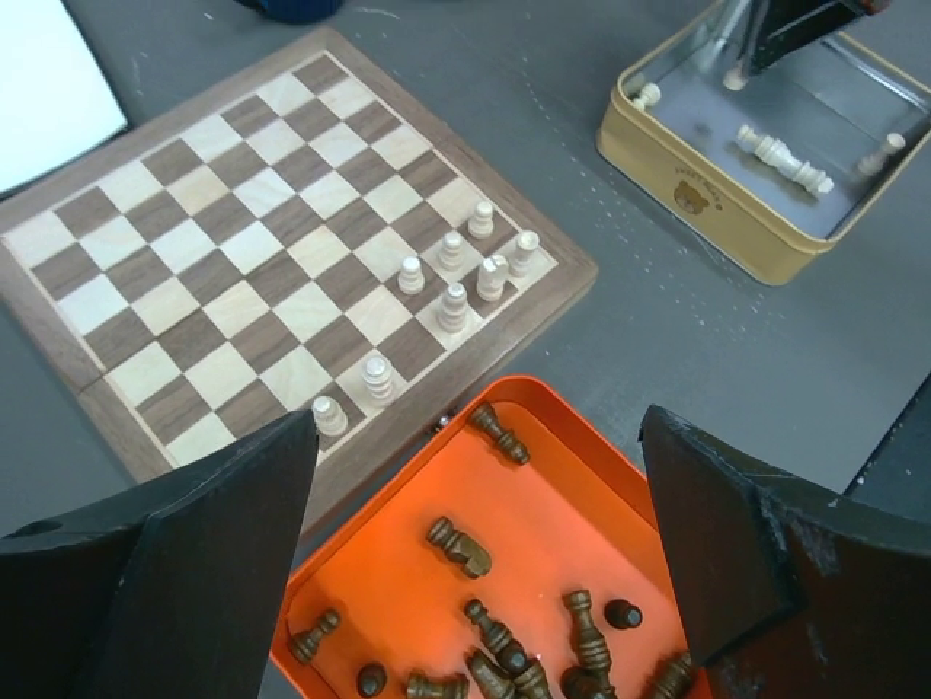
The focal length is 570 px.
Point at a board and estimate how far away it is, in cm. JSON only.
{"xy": [201, 273], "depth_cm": 34.5}
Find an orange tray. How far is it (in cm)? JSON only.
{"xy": [563, 523], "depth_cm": 33.0}
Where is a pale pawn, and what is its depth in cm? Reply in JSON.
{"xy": [528, 241], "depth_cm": 33.7}
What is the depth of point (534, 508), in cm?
33.1
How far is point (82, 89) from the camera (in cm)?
39.8
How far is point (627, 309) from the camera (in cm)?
38.8
